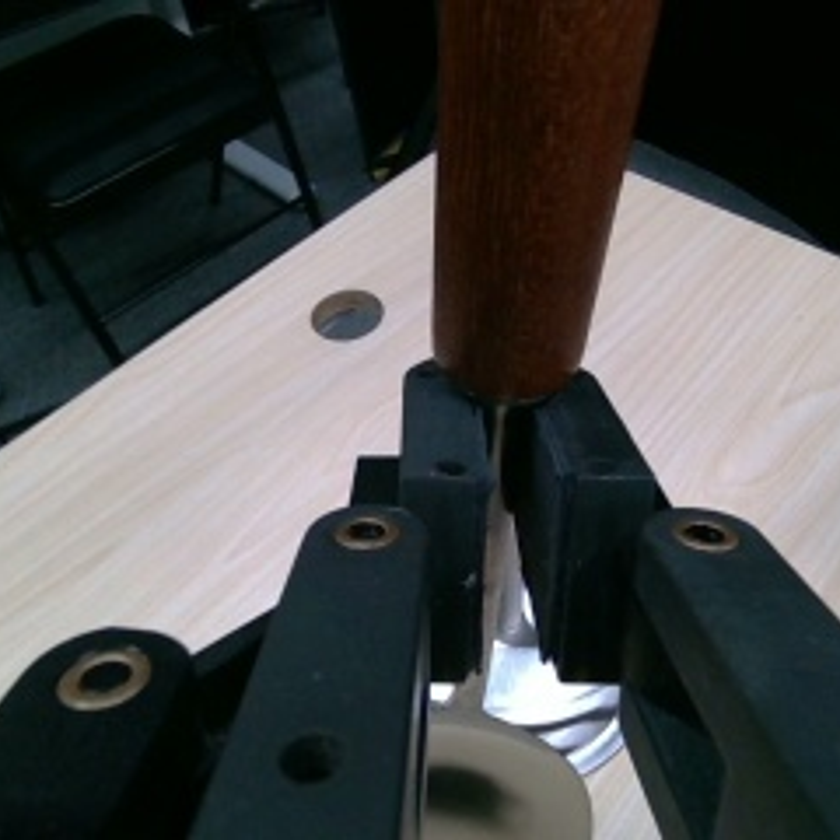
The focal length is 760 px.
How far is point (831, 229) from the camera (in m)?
1.308
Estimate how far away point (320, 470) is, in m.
0.434
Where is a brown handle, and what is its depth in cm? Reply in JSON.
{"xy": [540, 57], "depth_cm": 6.6}
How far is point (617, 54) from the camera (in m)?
0.067
